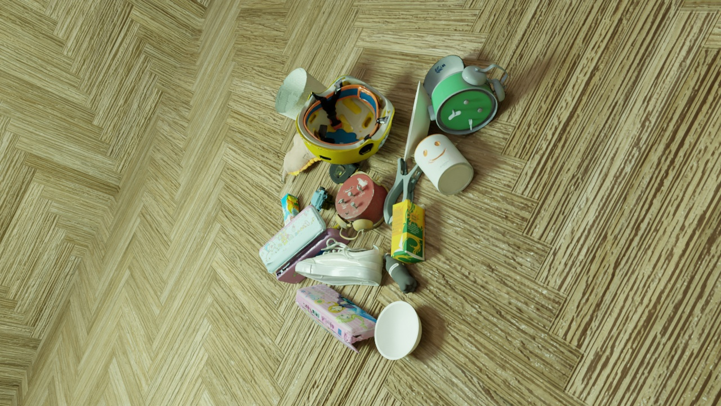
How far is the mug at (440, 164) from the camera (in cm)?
104.2
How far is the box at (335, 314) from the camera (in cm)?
112.5
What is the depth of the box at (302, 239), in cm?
124.9
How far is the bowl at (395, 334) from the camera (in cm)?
99.3
